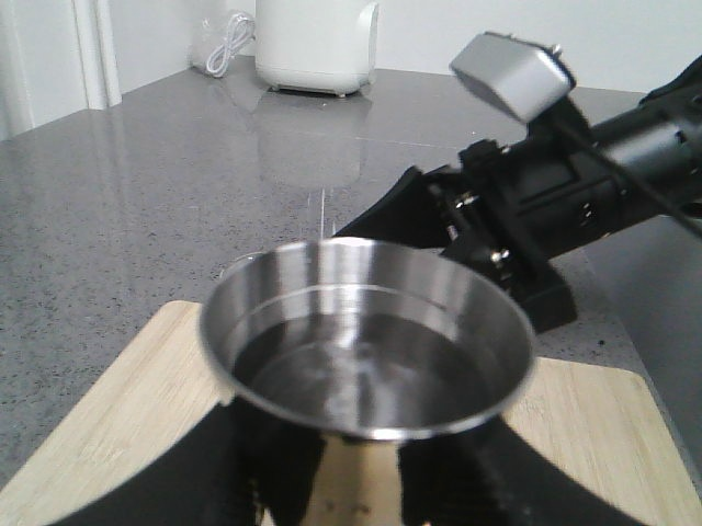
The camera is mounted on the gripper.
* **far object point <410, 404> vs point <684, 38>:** point <684, 38>
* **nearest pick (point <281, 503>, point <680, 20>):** point <281, 503>
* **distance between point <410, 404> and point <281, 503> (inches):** 1.7
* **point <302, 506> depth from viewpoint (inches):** 3.4
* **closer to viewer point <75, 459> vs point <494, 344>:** point <494, 344>
